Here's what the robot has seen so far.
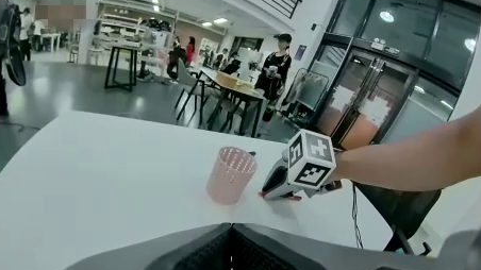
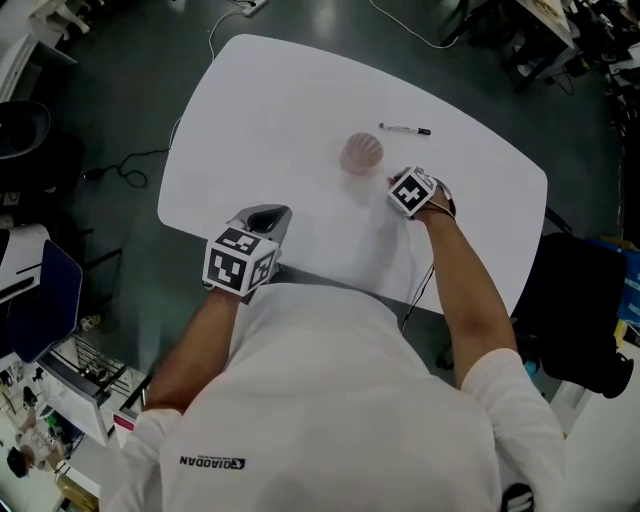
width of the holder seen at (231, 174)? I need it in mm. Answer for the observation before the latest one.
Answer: 76
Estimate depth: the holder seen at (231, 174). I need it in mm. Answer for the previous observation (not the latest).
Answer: 301
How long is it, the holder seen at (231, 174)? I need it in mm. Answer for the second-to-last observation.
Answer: 128
